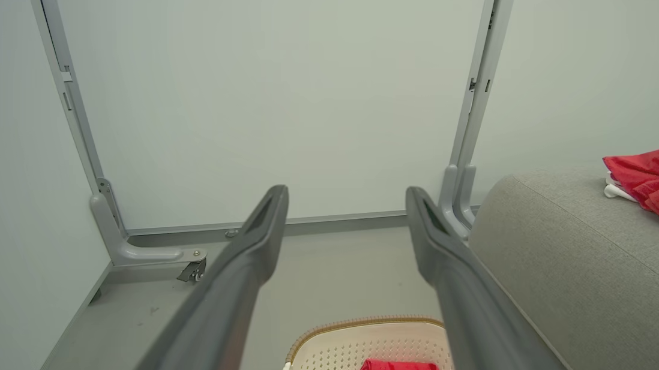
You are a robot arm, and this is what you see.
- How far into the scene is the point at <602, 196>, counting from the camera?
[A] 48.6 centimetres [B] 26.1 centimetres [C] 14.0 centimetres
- A
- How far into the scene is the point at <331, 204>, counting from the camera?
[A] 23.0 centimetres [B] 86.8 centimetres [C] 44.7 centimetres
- B
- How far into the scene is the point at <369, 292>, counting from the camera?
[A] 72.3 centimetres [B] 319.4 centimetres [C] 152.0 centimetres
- A
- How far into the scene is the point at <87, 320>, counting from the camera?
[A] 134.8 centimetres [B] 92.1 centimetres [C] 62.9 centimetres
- C
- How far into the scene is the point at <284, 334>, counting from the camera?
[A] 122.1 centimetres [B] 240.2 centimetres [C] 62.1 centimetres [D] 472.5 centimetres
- C
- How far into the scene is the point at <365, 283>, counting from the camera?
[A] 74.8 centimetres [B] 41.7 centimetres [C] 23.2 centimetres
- A
